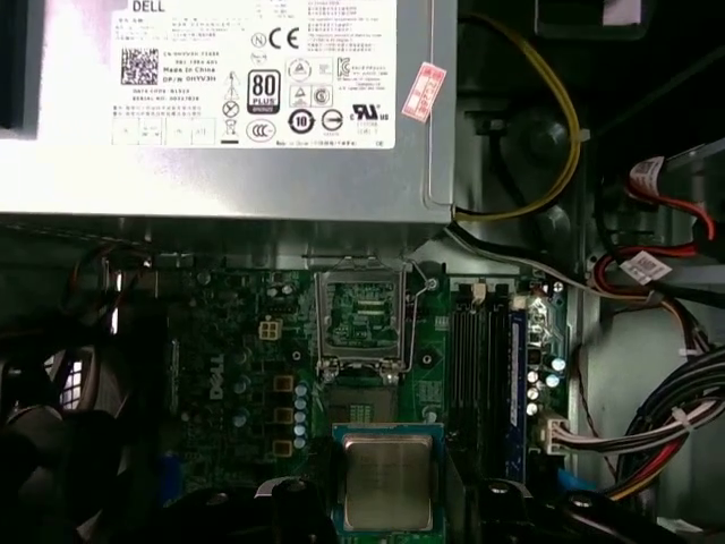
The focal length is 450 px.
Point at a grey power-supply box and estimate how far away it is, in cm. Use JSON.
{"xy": [255, 110], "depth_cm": 12.0}
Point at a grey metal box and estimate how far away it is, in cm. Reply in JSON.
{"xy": [61, 167], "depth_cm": 12.0}
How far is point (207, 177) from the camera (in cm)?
12.0
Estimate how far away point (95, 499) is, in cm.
16.5
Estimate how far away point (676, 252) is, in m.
0.195
